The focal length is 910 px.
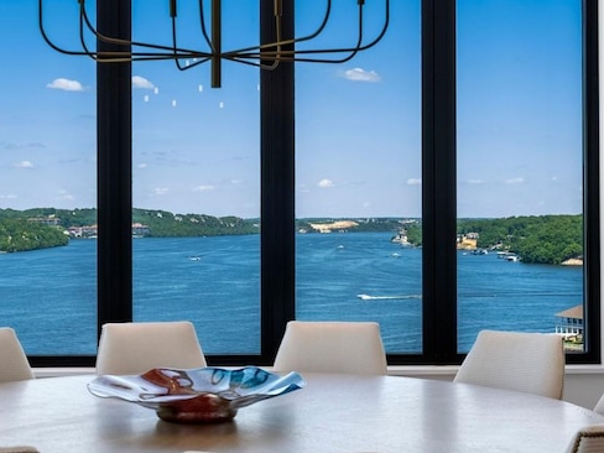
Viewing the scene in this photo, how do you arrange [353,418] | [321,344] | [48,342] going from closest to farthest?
[353,418] < [321,344] < [48,342]

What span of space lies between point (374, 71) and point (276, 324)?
4.76 ft

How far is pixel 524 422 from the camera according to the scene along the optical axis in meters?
2.60

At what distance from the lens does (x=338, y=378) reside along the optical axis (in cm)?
345

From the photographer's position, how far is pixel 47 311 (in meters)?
4.77

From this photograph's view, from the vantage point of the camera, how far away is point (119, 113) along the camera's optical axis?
4766 mm

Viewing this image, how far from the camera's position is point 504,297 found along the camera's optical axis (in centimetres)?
487

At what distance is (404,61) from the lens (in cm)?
486

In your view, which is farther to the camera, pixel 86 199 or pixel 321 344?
pixel 86 199

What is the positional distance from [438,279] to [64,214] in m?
2.01

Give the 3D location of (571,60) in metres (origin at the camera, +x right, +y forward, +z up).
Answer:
(1.44, 4.88, 0.89)

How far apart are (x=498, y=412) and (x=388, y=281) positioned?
7.01ft

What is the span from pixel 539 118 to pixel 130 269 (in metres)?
2.31

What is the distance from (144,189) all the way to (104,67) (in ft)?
2.22

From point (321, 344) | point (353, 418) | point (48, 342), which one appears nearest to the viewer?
point (353, 418)

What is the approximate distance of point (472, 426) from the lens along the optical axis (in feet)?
8.35

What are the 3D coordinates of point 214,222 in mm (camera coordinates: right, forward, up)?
(-464, 4806, 23)

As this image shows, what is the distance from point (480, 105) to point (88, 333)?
241cm

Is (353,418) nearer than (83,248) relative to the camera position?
Yes

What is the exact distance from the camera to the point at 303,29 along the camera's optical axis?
191 inches

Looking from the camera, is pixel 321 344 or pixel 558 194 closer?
pixel 321 344

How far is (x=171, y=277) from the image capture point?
15.8 feet

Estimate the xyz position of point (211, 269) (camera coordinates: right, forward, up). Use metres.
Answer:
(-0.49, 4.83, -0.23)
